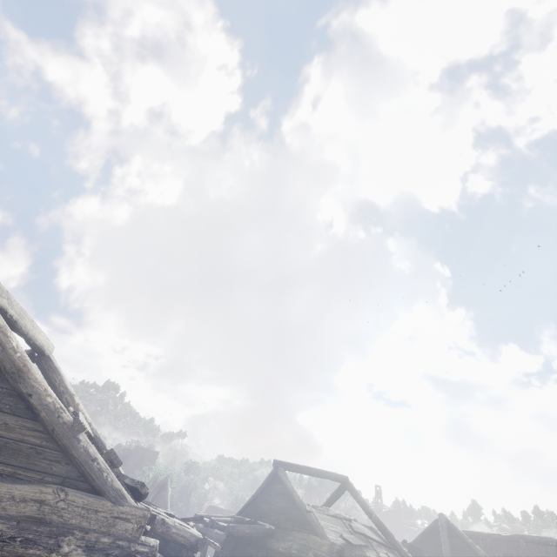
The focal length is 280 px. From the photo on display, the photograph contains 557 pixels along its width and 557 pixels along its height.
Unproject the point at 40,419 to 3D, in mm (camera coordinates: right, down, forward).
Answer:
(-3856, 2277, 4512)

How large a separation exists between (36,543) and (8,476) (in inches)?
41.0

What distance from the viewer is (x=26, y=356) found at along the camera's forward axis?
15.8 feet

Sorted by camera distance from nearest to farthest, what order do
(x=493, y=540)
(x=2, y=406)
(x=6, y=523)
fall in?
(x=6, y=523) < (x=2, y=406) < (x=493, y=540)

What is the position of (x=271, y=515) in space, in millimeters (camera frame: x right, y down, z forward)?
(-338, 12274, 14414)

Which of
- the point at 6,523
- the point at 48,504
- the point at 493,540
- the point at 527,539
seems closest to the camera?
the point at 6,523

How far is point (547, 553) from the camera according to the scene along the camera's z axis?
18312 millimetres

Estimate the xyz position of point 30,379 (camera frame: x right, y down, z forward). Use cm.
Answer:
(-413, 169, 463)

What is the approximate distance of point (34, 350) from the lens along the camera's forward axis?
8.14 meters

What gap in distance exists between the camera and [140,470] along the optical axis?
44.1m

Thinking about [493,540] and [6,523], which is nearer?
[6,523]

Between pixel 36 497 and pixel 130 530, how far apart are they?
147 centimetres

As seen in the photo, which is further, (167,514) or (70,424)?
(167,514)

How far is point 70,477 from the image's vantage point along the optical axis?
4410mm

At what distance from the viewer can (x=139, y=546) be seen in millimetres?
4289

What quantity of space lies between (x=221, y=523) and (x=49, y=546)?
13.9 m

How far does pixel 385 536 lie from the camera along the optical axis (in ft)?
44.7

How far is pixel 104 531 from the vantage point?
13.8 ft

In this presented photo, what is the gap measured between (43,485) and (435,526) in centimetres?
2600

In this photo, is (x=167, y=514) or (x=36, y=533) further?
(x=167, y=514)

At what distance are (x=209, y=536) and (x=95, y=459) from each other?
13.5m

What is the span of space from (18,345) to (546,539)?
1218 inches

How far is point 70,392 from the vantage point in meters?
8.44
